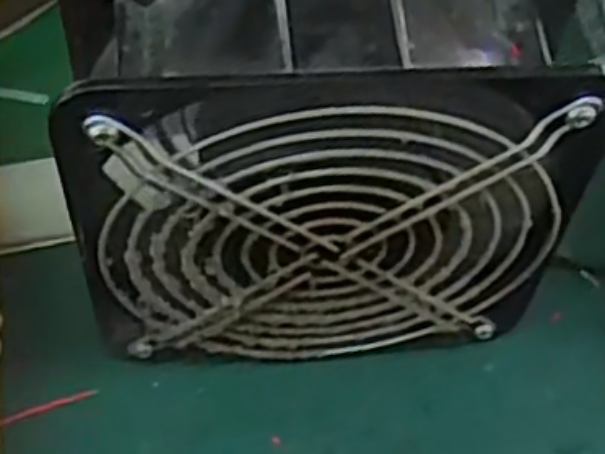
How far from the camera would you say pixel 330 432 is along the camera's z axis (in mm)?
352

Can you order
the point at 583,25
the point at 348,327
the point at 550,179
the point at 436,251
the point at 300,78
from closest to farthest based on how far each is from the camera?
the point at 300,78 < the point at 550,179 < the point at 436,251 < the point at 348,327 < the point at 583,25

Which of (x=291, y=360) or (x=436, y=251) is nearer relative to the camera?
(x=436, y=251)

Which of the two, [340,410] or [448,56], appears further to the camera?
[340,410]

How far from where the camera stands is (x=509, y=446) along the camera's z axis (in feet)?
1.17

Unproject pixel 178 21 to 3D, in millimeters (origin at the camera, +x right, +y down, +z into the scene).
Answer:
(-34, -56, 272)

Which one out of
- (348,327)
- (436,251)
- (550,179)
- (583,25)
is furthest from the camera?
(583,25)

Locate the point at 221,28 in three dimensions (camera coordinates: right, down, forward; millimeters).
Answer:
(-21, -53, 265)

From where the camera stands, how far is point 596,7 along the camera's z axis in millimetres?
484

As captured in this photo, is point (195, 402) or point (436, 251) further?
point (195, 402)

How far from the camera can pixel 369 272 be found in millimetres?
316

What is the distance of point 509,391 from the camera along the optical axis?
366mm

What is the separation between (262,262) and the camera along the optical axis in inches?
12.02

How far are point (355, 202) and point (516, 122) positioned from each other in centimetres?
5.0

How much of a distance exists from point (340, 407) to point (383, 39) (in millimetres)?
154

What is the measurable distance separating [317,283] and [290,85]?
88 mm

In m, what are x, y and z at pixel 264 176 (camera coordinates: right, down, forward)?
(-0.010, -0.014, 0.270)

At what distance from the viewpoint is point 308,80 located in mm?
245

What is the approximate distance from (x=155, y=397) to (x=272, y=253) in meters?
0.08

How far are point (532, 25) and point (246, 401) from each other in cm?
16.3

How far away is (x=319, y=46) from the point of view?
0.25 metres

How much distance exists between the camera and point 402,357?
14.56 inches

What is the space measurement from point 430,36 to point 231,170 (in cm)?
6.2
